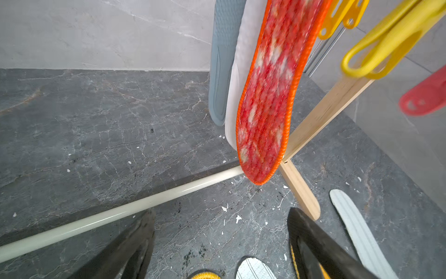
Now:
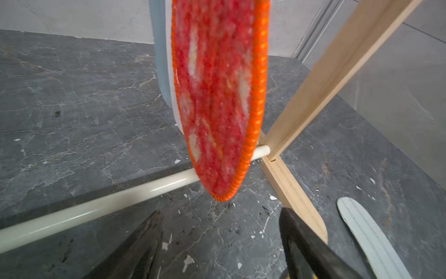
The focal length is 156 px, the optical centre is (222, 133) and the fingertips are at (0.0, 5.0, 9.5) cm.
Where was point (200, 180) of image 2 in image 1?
[244, 173]
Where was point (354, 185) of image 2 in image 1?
[344, 181]
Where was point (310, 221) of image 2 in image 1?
[310, 202]
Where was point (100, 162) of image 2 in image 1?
[182, 161]
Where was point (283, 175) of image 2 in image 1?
[292, 172]
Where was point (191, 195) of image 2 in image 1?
[235, 183]
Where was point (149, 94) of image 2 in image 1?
[200, 114]
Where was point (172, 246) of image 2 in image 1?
[229, 210]
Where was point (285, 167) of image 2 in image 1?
[294, 167]
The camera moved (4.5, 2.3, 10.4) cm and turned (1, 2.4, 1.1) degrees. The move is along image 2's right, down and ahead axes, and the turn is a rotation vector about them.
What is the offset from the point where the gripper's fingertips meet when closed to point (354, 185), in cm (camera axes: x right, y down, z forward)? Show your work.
Match in image 1: (344, 181)
Lens distortion: small
With the camera's turn undone = (344, 181) rotated by (-1, -2.4, -1.1) degrees = (335, 180)
Disparity in x = 335 - 354 = -19 px
Pixels from centre = 335 - 222 = 113 px
Depth = (focal length × move right - pixels from centre × move ahead) / disparity = (156 × 4.5 - 113 × 10.4) / (-19) = (702 - 1175.2) / (-19) = -473.2 / (-19) = 24.9 cm
Right of the camera ≈ 21.1 cm
Down from the camera ≈ 7.8 cm
From the fingertips = (right, down, depth) - fingertips = (21.1, 7.8, 24.9) - (0.0, 5.0, 9.5) = (21.1, 2.8, 15.4) cm
Between the fingers? no
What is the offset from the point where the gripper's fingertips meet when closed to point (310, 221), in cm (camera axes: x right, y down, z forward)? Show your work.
Match in image 1: (310, 202)
Lens distortion: small, but non-square pixels can throw off triangulation
Depth ≈ 17.2 cm
Right of the camera ≈ 9.7 cm
Down from the camera ≈ 9.1 cm
From the fingertips = (right, down, depth) - fingertips = (9.7, 9.1, 17.2) - (0.0, 5.0, 9.5) = (9.7, 4.1, 7.7) cm
Between the fingers? no
